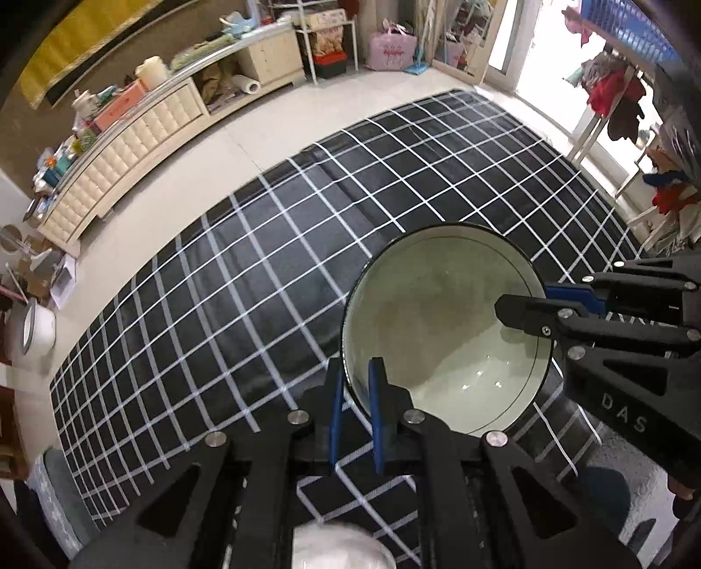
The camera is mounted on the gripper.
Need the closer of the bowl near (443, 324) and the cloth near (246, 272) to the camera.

bowl

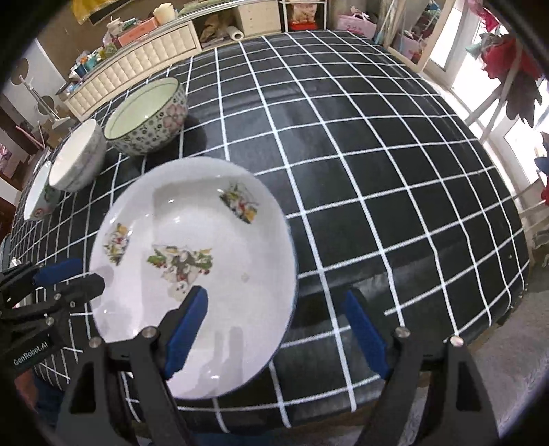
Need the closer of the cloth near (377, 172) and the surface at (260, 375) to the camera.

surface at (260, 375)

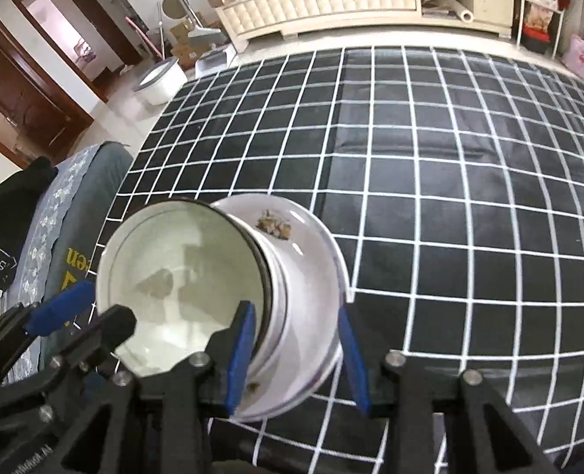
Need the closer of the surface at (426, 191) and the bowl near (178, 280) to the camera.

bowl near (178, 280)

